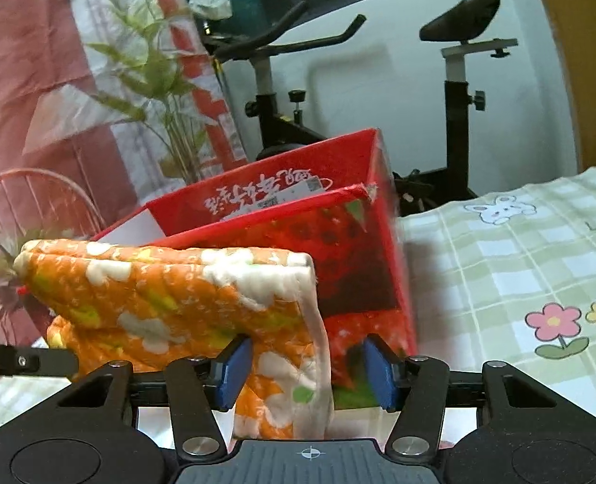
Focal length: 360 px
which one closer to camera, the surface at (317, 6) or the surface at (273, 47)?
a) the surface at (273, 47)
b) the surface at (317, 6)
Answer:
a
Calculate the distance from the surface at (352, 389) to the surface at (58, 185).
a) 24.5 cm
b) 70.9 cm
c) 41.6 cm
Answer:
b
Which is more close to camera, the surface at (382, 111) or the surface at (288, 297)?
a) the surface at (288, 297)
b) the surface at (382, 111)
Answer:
a
